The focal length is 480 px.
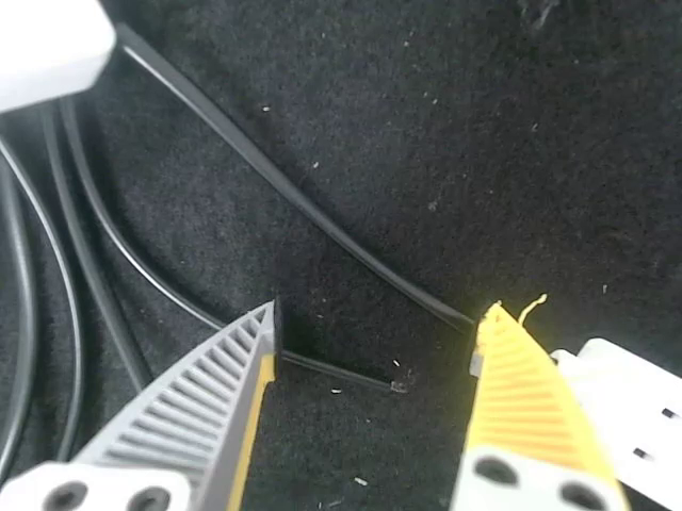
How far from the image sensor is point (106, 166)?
0.118 metres

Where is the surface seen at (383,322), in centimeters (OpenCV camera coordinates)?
(1.4, 1.9, 12.8)

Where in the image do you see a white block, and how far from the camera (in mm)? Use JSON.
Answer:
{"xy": [629, 416], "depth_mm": 130}

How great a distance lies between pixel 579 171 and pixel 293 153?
74 millimetres

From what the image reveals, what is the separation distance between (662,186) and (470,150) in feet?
0.172

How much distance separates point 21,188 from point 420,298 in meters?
0.101

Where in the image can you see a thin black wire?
[346, 242]

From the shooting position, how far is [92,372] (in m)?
0.125

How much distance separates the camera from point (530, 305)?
0.425 feet

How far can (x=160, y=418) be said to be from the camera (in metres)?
0.086

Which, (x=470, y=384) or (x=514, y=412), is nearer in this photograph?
(x=514, y=412)

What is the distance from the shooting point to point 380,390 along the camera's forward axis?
130 mm

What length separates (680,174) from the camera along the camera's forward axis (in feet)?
0.419

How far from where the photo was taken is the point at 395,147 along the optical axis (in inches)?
4.81

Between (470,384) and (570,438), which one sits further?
(470,384)

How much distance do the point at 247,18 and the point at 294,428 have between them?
0.343ft

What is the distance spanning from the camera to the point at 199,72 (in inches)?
4.62

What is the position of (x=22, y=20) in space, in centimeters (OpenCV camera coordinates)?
(-5.4, -4.0, 8.5)

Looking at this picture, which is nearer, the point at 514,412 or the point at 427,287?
the point at 514,412
